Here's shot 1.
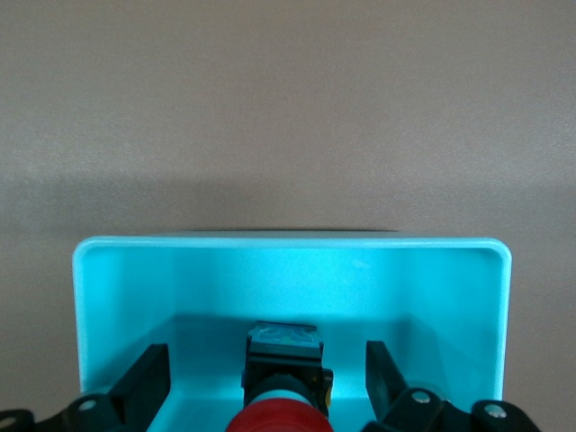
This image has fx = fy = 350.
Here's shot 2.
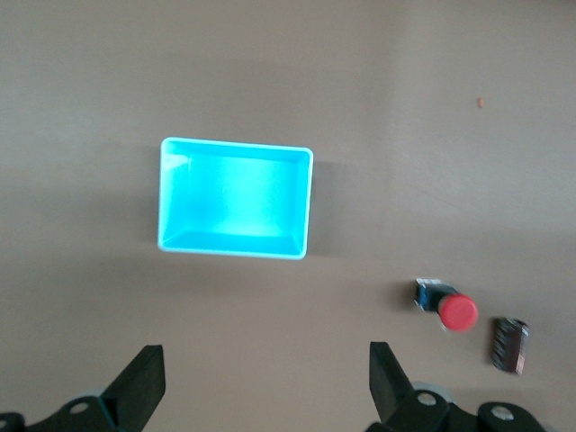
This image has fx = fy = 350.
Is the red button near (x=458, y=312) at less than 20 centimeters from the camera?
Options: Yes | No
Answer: No
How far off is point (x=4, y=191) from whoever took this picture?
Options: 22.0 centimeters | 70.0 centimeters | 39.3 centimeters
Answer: 39.3 centimeters
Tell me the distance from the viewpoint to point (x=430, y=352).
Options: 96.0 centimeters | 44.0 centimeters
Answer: 44.0 centimeters
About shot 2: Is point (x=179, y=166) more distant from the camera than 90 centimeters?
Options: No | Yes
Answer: No
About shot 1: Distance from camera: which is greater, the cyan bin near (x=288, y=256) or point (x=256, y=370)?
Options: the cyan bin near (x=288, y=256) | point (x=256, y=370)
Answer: the cyan bin near (x=288, y=256)
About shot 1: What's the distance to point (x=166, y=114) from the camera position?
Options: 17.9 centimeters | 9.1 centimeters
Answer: 17.9 centimeters
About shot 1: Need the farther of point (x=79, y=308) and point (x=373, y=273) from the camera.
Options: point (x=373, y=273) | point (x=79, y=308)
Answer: point (x=373, y=273)
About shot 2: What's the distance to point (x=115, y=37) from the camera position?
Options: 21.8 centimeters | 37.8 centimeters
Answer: 37.8 centimeters
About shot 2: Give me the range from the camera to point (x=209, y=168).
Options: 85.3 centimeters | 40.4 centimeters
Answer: 40.4 centimeters
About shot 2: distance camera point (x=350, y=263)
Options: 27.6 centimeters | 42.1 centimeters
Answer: 42.1 centimeters
